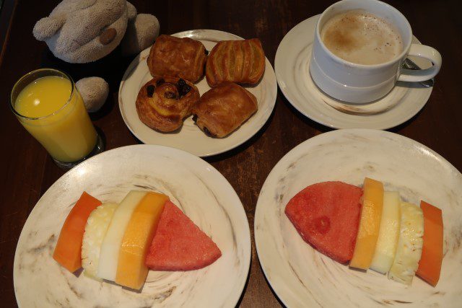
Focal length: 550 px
Measured across, the cantaloupe slice at (138, 241) comes to 26mm.
The drinking glass at (57, 117) has a width of 66mm.
End to end, the drinking glass at (57, 117) spans about 110mm.
Checking the white round plate at (329, 106) against the watermelon slice at (328, 217), the farther from the camera turns out to be the white round plate.
The distance between the lens and the honeydew melon slice at (117, 235) is 519mm.
Measured across, the watermelon slice at (328, 217) comes to 81mm.
